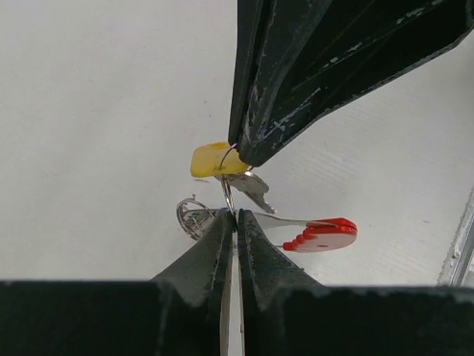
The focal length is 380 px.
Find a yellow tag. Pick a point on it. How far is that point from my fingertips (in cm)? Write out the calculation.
Where the fingertips would meet: at (238, 216), depth ≈ 14.9 cm
Yellow tag: at (209, 157), depth ≈ 14.4 cm
Forward = object depth − fingertip depth = 14.4 − 14.9 = -0.5 cm
Right of the fingertips ≈ -1.1 cm
Down from the fingertips ≈ -2.3 cm
Total distance = √(forward² + right² + down²) = √((-0.5)² + (-1.1)² + (-2.3)²) = 2.6 cm
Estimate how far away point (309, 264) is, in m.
0.34
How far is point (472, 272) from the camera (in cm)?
33.0
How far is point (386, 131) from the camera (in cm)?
37.2
